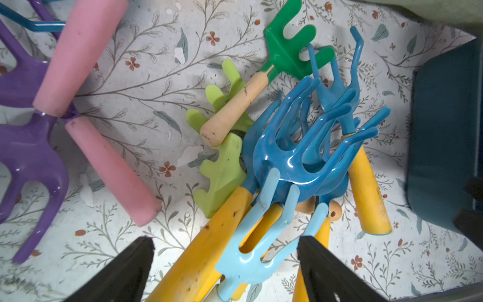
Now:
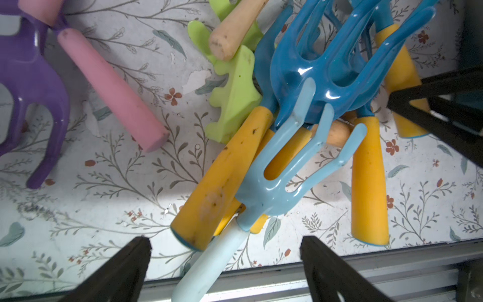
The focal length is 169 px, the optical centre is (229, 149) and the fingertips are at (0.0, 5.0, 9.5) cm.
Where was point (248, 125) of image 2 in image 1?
[229, 207]
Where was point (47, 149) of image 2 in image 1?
[38, 222]
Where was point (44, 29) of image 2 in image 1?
[54, 119]
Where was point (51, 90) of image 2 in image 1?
[51, 169]
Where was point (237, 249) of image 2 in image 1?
out of view
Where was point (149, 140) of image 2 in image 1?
[142, 216]
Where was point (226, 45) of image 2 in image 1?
[213, 139]
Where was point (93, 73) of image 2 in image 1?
[95, 157]
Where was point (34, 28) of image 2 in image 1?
[44, 121]
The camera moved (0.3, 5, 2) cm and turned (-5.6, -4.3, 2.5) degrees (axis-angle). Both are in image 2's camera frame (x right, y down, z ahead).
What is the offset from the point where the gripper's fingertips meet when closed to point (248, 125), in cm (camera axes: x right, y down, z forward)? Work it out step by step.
Same point in image 1: (229, 207)
Lens distortion: small, but non-square pixels can throw off triangulation
Depth by eye ≈ 12.0 cm
Right of the camera = (x − centre x) × depth / focal length = (248 − 229) × 12.0 / 169 = 1.3 cm
Down from the camera = (y − centre y) × depth / focal length = (125 − 149) × 12.0 / 169 = -1.7 cm
From the fingertips = (right, down, depth) − fingertips = (1.3, -1.7, 12.0) − (0.0, 5.0, 9.5) = (1.3, -6.7, 2.5) cm
Is that point where the fingertips would close? no
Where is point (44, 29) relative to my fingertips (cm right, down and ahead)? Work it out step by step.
Same point in image 1: (54, 119)
Lens distortion: small
With the camera's turn undone = (54, 119) rotated by (5.6, 4.3, -2.5) degrees = (74, 111)
Parallax in y = 111 − 29 = 82 px
Pixels from centre = 111 − 149 = -38 px
Depth = (focal length × move down − pixels from centre × move ahead) / parallax = (169 × 5 − (-38) × 2) / 82 = (845 − (-76)) / 82 = 921 / 82 = 11.2 cm
Right of the camera ≈ -12.3 cm
Down from the camera ≈ -7.5 cm
From the fingertips = (right, down, depth) − fingertips = (-12.3, -7.5, 11.2) − (0.0, 5.0, 9.5) = (-12.3, -12.5, 1.7) cm
Is that point where the fingertips would close? no
